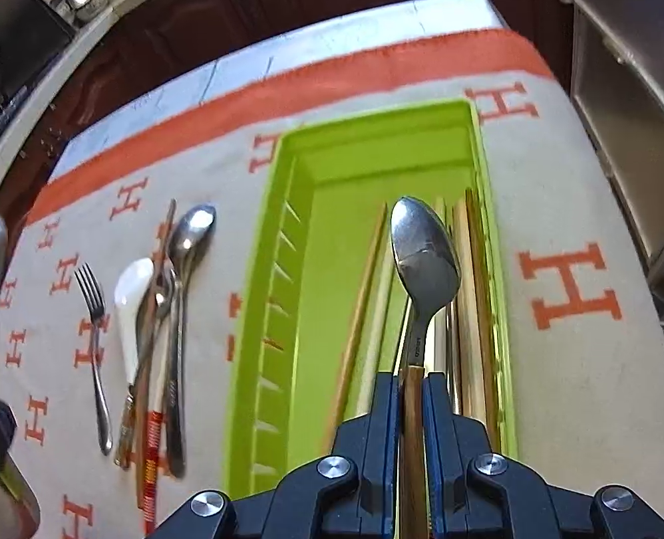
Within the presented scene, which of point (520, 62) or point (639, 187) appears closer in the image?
point (520, 62)

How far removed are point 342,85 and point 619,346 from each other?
293 mm

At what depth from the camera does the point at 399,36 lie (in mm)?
353

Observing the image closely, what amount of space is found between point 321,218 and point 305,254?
26mm

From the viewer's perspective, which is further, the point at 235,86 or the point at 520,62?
the point at 235,86

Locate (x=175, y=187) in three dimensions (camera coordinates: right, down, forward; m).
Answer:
(-0.142, -0.073, 0.344)

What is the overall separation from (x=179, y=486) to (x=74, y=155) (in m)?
0.55

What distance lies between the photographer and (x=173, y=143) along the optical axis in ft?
1.28

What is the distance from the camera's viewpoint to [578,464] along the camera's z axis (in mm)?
139

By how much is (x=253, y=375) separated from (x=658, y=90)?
0.70 m

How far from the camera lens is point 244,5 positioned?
0.82 metres

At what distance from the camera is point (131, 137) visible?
450 millimetres

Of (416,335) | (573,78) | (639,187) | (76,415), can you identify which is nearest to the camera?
(416,335)

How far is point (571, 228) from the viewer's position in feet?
0.63

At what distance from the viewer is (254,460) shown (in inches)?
6.66

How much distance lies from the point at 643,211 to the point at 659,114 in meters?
0.23

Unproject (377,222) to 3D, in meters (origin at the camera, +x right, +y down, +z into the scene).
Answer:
(0.026, -0.027, 0.238)

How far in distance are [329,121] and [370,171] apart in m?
0.04

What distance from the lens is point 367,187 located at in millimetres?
256

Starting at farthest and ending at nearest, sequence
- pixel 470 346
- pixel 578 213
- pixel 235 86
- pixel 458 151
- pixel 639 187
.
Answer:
1. pixel 639 187
2. pixel 235 86
3. pixel 458 151
4. pixel 578 213
5. pixel 470 346

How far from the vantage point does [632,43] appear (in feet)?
1.62

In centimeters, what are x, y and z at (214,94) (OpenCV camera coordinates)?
(-13.9, -19.5, 41.9)

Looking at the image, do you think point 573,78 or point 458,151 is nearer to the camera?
point 458,151
